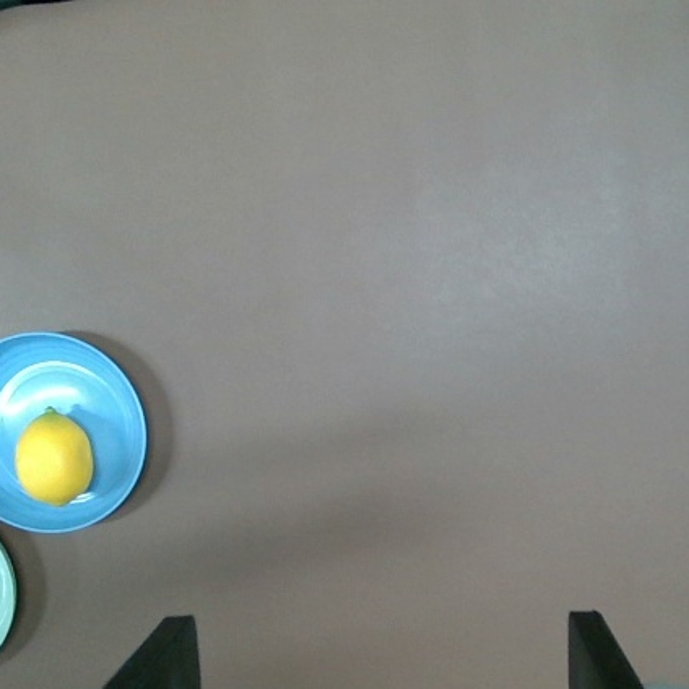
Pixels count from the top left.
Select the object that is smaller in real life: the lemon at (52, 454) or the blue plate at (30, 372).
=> The lemon
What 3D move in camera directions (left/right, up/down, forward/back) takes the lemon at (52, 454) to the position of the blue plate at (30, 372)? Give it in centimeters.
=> Left 5.1 cm, up 7.6 cm and forward 4.7 cm
